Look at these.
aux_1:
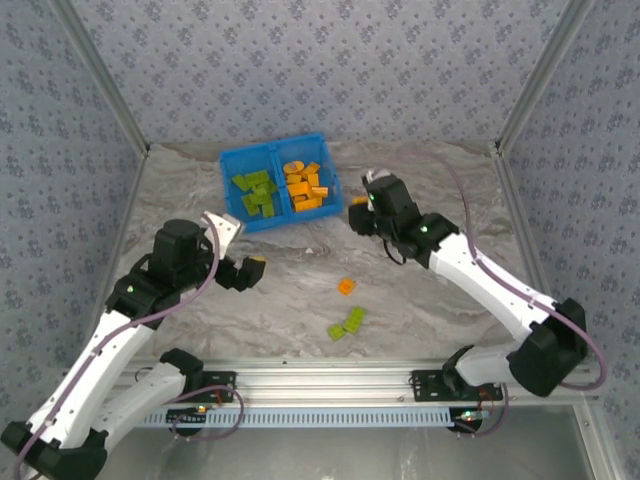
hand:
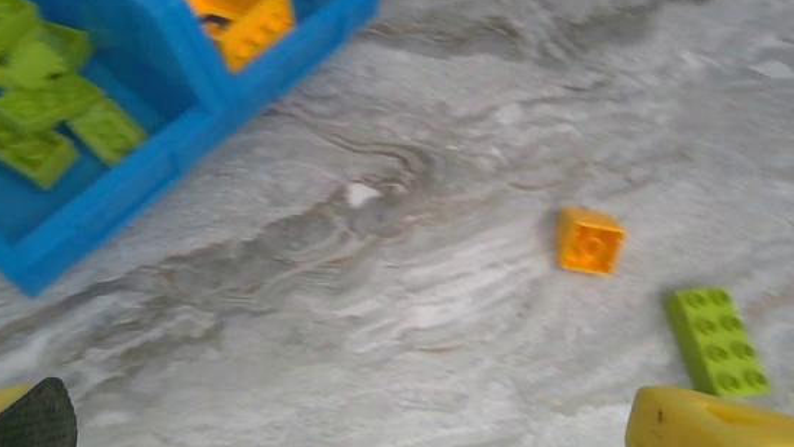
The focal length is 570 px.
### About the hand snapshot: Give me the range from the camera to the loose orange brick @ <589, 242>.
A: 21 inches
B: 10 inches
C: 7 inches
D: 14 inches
D: 14 inches

